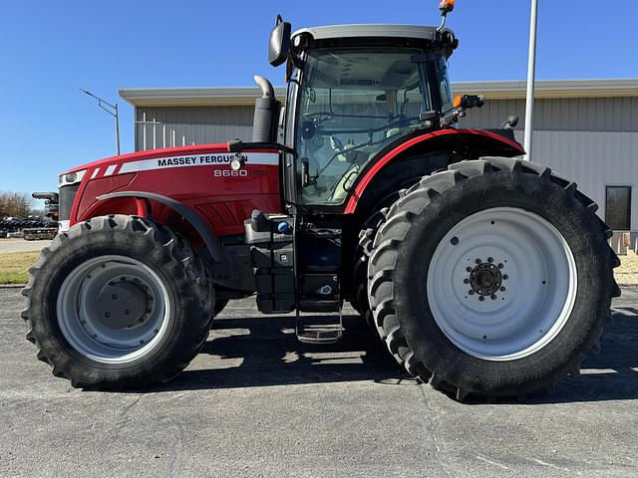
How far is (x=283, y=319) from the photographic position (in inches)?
213

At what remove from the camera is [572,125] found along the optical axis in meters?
12.3

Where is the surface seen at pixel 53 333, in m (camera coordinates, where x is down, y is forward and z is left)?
(0.64, 3.09, 1.80)

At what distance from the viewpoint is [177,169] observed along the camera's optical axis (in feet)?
12.1

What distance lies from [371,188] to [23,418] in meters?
2.79

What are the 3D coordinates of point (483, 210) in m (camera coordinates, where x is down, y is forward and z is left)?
(-0.19, 3.00, -1.09)

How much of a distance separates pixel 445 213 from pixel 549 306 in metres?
1.01

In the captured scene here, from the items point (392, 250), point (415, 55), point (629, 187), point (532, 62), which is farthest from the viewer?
point (629, 187)

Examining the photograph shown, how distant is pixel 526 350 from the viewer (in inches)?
117

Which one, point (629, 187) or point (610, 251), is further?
point (629, 187)

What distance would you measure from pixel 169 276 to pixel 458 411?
2053 millimetres

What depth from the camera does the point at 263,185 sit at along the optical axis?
3768 millimetres

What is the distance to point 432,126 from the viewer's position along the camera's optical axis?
11.7ft

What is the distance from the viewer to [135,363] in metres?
3.09

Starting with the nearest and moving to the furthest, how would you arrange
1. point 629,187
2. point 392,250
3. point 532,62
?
point 392,250 < point 532,62 < point 629,187

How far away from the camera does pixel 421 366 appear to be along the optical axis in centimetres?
288

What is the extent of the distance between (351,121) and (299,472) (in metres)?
2.56

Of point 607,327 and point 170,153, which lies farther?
point 170,153

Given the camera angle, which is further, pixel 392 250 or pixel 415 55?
pixel 415 55

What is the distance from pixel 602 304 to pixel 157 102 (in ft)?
39.4

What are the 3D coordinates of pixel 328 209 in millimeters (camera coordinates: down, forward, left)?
(-233, 3611, -75)

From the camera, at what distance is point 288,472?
2.14 meters

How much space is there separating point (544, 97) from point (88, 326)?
12.6 m
